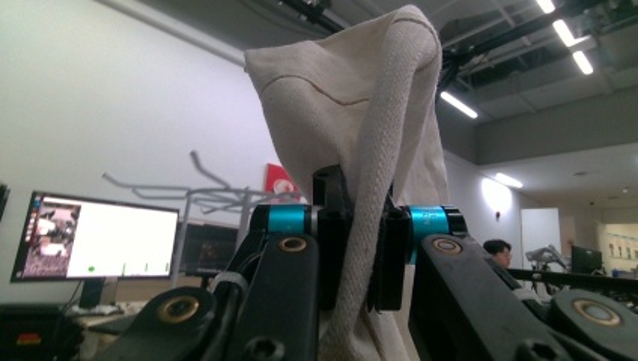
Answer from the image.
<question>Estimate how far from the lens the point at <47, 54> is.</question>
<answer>Around 8.3 feet.</answer>
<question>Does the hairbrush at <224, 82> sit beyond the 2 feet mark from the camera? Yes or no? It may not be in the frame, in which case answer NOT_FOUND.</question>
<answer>NOT_FOUND</answer>
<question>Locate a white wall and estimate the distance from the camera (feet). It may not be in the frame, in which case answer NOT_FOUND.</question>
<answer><113, 97>, 9.0 feet</answer>
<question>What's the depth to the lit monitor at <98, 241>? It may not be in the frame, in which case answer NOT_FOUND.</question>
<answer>Around 4.9 feet.</answer>
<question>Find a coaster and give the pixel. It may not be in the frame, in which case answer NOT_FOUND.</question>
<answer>NOT_FOUND</answer>
